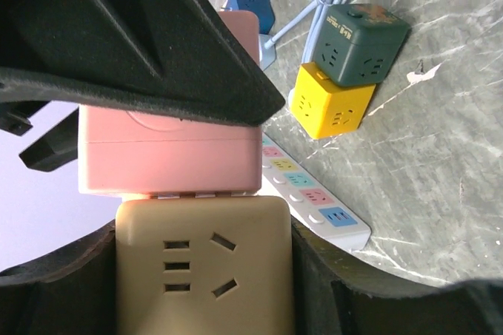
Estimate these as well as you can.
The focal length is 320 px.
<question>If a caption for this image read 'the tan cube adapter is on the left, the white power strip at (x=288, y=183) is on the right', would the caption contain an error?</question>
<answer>no</answer>
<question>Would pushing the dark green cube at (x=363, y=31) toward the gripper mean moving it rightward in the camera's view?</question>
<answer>no</answer>
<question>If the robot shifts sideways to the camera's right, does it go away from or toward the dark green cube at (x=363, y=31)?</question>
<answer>toward</answer>
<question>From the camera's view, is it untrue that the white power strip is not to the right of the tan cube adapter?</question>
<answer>yes</answer>
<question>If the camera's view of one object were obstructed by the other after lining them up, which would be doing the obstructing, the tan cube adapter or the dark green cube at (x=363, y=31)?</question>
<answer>the tan cube adapter</answer>
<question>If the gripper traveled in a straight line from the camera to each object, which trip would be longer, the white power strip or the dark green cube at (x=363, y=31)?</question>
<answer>the white power strip</answer>
